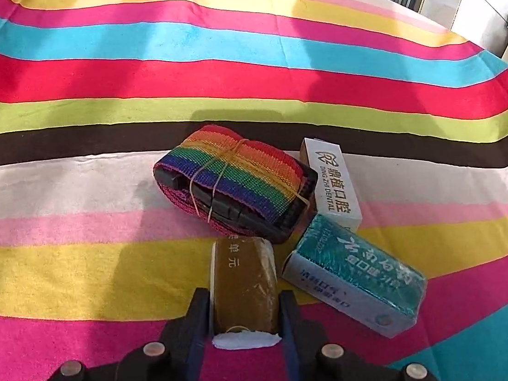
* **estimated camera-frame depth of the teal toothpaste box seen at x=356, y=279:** 11.3 cm
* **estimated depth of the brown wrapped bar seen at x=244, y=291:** 10.6 cm
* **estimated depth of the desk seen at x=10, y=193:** 14.7 cm
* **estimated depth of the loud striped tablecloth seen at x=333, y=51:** 31.3 cm
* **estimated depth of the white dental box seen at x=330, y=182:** 16.9 cm
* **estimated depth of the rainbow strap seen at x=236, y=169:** 13.8 cm
